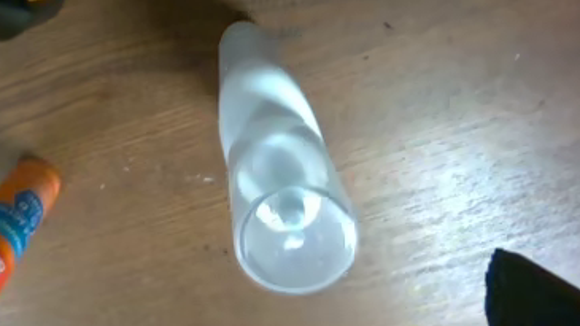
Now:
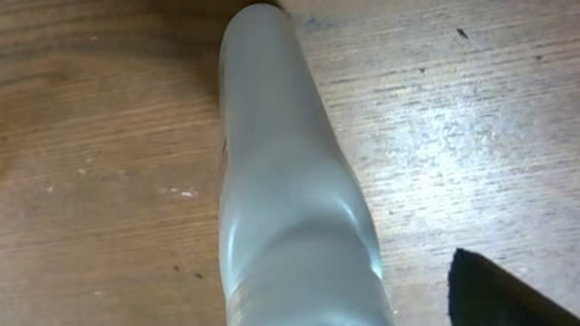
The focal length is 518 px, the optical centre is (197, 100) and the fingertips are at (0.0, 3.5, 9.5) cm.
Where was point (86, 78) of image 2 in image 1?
[124, 94]
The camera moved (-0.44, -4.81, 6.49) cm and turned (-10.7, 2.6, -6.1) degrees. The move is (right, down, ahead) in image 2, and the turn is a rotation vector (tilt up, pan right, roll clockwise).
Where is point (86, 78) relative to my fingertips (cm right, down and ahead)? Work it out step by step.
Same point in image 1: (124, 94)
Lens distortion: small
With the camera's turn undone = (124, 94) rotated by (10.7, -2.6, 6.1) degrees = (104, -14)
Parallax in y = -14 - 78 = -92 px
Pixels from centre = -14 - 100 = -114 px
Depth = (focal length * move down - pixels from centre * move ahead) / parallax = (518 * (-4.81) - (-114) * 6.49) / (-92) = (-2491.58 - (-739.86)) / (-92) = -1751.72 / (-92) = 19.0 cm
Right of the camera = (x - centre x) * depth / focal length = (86 - 197) * 19.0 / 518 = -4.1 cm
Down from the camera = (y - centre y) * depth / focal length = (78 - 100) * 19.0 / 518 = -0.8 cm
From the fingertips = (right, down, depth) - fingertips = (-4.1, -0.8, 19.0) - (0.0, 3.5, 9.5) = (-4.1, -4.3, 9.5) cm
Between the fingers? no
